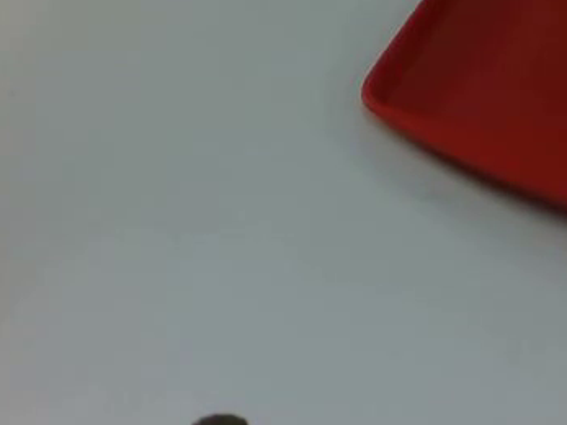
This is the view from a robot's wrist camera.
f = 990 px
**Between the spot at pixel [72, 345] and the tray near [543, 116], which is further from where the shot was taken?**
The tray near [543, 116] is farther.

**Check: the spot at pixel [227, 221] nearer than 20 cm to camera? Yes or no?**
no

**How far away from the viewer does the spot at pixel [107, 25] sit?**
61.5 cm, roughly.

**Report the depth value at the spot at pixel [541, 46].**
Maybe 58.8 cm.

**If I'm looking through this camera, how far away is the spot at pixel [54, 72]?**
About 58.8 cm.

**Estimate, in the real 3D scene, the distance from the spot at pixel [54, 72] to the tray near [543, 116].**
Roughly 28.2 cm in a straight line.

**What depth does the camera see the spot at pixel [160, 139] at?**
54.9 cm, roughly.

